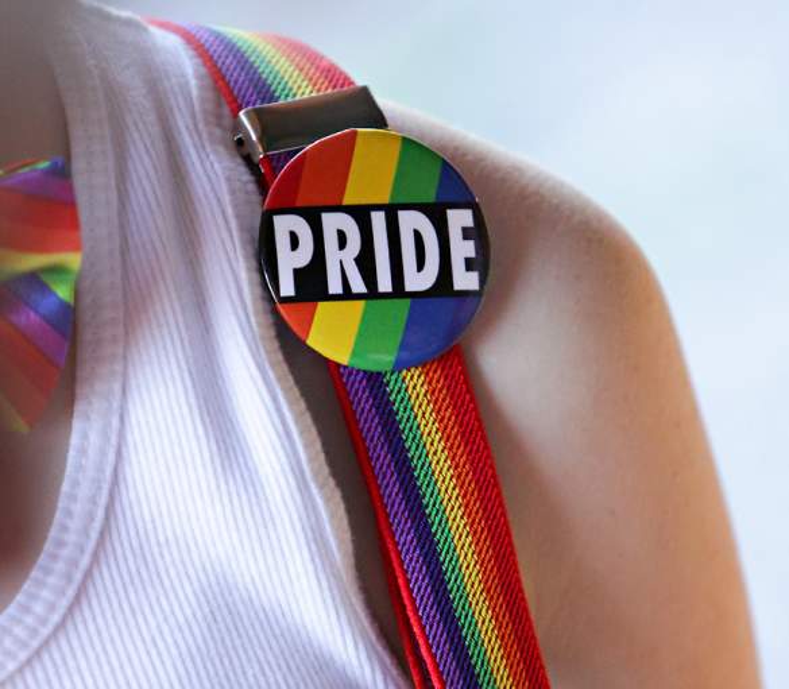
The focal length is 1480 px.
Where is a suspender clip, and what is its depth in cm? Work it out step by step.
Position in the image: (304, 122)
Edges: (234, 138), (376, 104)
Span in the image = sqrt((376 - 234)^2 + (138 - 104)^2) = 146 px
Physical span ≈ 3.4 cm
Distance = focal length * physical span / span in the image = 1480 * 3.4 / 146 = 34.5 cm
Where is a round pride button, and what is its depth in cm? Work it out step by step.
Position in the image: (372, 248)
Edges: (324, 140), (424, 362)
Span in the image = sqrt((424 - 324)^2 + (362 - 140)^2) = 243 px
Physical span ≈ 5.6 cm
Distance = focal length * physical span / span in the image = 1480 * 5.6 / 243 = 34.1 cm
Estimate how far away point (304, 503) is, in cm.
32.9
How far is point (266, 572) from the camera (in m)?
0.332
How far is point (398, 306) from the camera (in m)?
0.345
